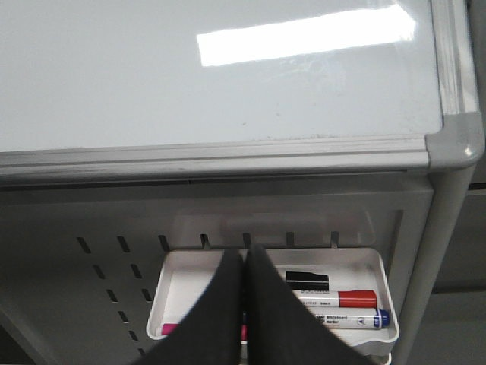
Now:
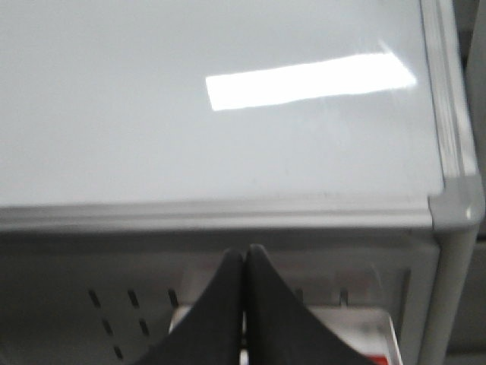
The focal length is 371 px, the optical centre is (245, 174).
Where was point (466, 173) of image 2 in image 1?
[466, 111]
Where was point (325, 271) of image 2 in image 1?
[316, 214]
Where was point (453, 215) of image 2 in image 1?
[451, 154]
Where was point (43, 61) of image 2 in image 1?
out of view
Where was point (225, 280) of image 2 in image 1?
on the gripper
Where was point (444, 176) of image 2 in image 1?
[443, 114]
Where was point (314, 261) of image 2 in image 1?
[305, 204]
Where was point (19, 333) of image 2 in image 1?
[11, 280]
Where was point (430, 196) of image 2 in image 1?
[427, 135]
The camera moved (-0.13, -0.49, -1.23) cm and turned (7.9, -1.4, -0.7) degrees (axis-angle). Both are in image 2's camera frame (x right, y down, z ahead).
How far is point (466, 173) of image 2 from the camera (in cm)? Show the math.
Match in image 1: (466, 111)
Lens distortion: small
Corrected for the turn = (466, 111) rotated by (-7.9, 1.4, 0.7) degrees = (476, 165)
Parallax in x = 476 - 466 = 10 px
Pixels from centre = 476 - 245 = 231 px
Depth = (focal length * move right - pixels from centre * move ahead) / parallax = (371 * (-0.13) - 231 * (-1.23)) / 10 = (-48.23 - (-284.13)) / 10 = 235.9 / 10 = 23.6 cm
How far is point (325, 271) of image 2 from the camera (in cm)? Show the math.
Match in image 1: (316, 214)
Lens distortion: small
Corrected for the turn = (316, 214) rotated by (-7.9, 1.4, 0.7) degrees = (327, 268)
Parallax in y = 268 - 271 = -3 px, too small to triangulate
Estimated depth ≈ 32.1 cm
